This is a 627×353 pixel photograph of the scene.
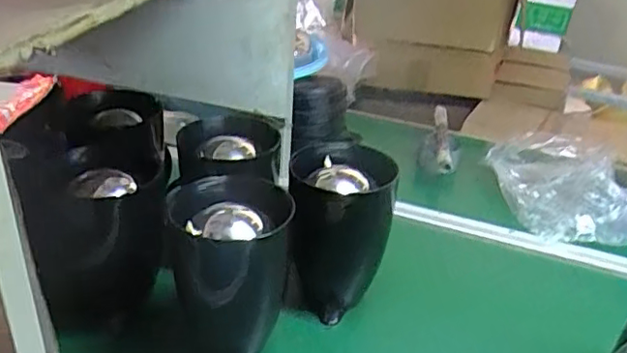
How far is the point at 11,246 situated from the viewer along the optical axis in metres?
0.49

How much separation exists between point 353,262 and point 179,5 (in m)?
0.45

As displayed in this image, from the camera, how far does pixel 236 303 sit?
27.24 inches

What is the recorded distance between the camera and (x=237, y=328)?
2.227 ft

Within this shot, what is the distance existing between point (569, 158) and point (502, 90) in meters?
0.84

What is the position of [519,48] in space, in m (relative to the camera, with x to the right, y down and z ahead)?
(0.641, -0.398, 1.910)

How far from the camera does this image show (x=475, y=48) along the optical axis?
5.451 ft

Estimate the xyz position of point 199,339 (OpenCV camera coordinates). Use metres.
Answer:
(-0.128, 0.184, 0.675)

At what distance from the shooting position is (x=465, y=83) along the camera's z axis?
173.1 centimetres

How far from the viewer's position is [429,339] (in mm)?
706

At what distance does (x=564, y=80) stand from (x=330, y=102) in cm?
122.7

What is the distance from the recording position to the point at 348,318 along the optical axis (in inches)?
28.92

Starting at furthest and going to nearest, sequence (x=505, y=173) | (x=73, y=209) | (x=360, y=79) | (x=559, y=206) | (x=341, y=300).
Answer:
(x=360, y=79) → (x=505, y=173) → (x=559, y=206) → (x=341, y=300) → (x=73, y=209)

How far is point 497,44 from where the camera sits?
1.66m

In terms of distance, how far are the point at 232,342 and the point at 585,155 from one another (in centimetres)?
72.7

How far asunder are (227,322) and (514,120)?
1286 mm

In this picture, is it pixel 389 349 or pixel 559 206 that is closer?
pixel 389 349

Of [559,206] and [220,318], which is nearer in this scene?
[220,318]

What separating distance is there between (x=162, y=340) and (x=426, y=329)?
308mm

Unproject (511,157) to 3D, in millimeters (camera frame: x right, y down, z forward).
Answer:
(370, -36, 1139)

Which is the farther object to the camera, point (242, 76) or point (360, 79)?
point (360, 79)

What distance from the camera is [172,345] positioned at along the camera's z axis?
2.207 ft

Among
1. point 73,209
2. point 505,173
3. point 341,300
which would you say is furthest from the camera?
point 505,173
